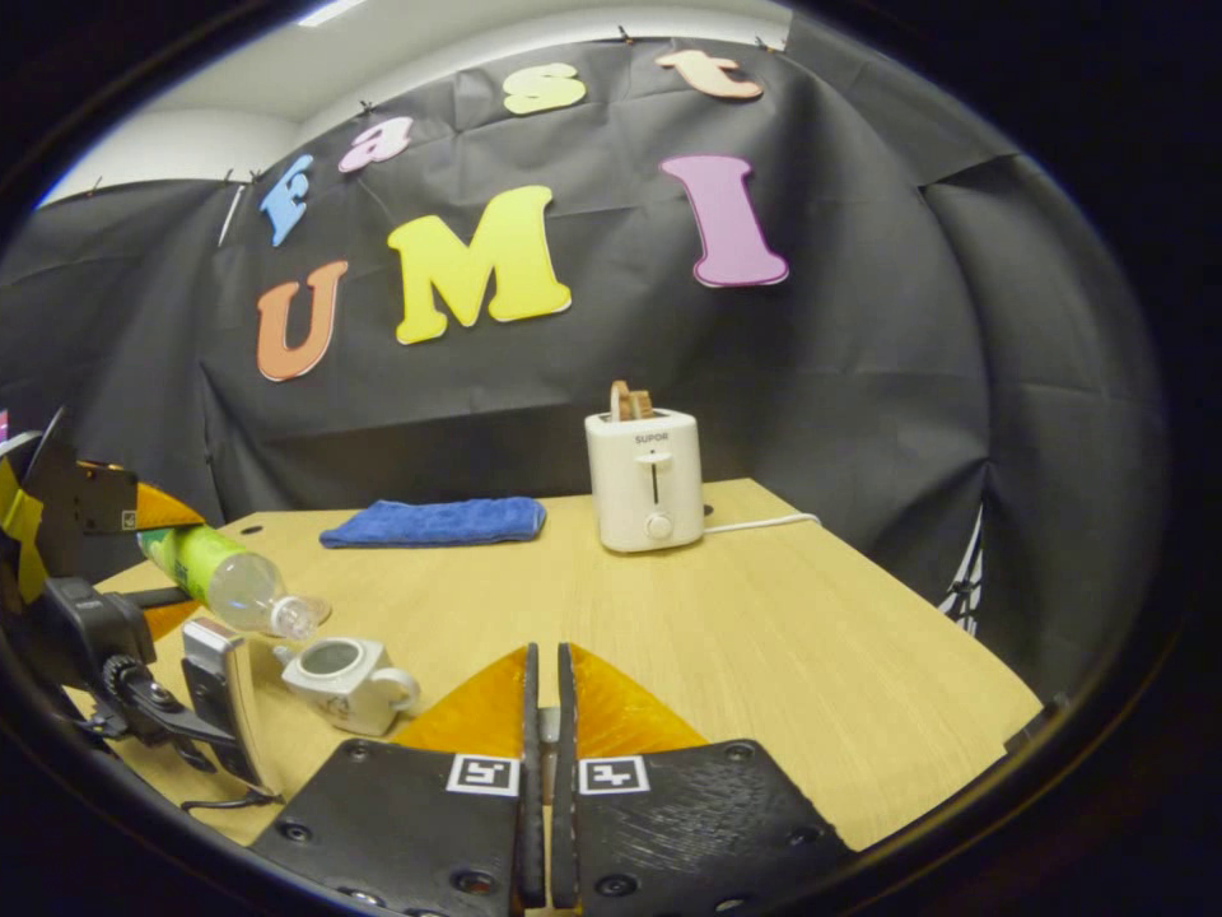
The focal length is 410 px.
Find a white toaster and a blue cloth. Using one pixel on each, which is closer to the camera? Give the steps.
White toaster: at (644, 450), depth ≈ 42.1 cm
Blue cloth: at (475, 520), depth ≈ 58.1 cm
Comparison: 42.1 < 58.1
Closer: white toaster
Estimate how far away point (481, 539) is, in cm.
53.9
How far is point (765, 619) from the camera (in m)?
0.272
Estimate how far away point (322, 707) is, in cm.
16.7
